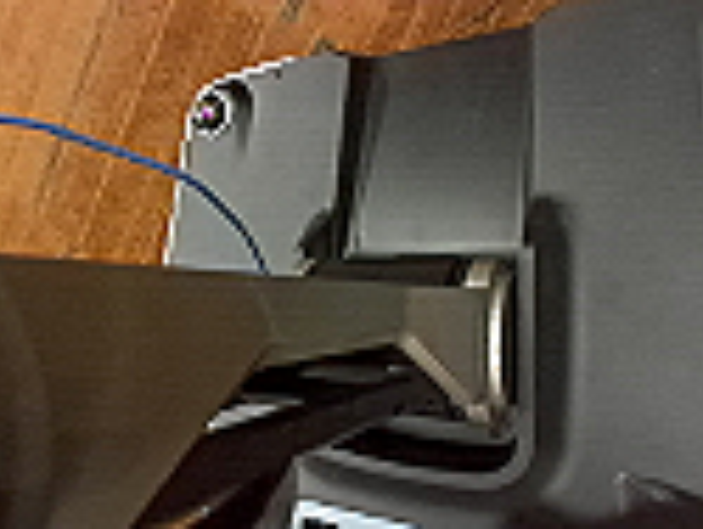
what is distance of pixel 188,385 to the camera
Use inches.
The camera is 5.3in from pixel 188,385.
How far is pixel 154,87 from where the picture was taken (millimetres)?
I'd say 1058mm.
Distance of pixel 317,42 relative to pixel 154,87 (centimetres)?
My estimate is 38.9cm.
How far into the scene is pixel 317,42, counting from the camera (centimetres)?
The camera is 87.0cm from pixel 317,42.
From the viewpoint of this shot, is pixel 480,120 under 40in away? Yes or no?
Yes
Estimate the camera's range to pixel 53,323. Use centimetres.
10.5cm from the camera.
